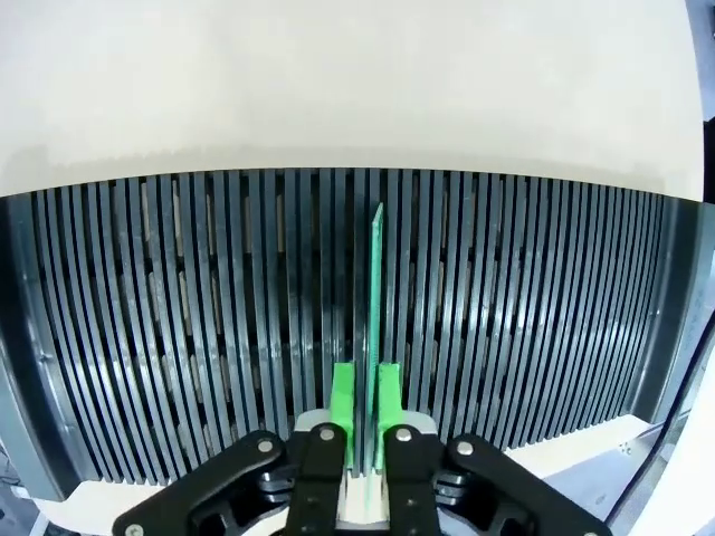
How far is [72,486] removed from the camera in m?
0.178

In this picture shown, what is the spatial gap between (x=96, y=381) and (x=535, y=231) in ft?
0.839

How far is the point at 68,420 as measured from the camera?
0.586ft

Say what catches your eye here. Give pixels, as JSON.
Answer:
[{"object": "upright BCB", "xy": [372, 279]}]

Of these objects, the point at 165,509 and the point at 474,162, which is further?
the point at 474,162

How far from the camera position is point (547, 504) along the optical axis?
2.85 inches

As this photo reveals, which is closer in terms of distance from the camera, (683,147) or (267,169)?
(267,169)

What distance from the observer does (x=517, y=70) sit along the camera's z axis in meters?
0.202

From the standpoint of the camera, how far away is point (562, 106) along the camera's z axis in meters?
0.213

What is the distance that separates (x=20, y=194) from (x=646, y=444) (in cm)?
85.9

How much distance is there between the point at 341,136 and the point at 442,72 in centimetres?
6.9

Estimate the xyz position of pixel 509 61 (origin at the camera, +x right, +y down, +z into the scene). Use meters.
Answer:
(0.090, -0.129, 0.199)

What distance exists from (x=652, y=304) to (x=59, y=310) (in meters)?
0.384

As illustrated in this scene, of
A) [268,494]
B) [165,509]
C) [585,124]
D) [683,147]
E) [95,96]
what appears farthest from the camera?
[683,147]

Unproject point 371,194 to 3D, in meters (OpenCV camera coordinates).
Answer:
(0.007, -0.039, 0.182)

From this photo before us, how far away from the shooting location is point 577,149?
222 mm

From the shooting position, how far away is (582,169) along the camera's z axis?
0.227 metres

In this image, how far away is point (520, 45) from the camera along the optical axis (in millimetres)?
197
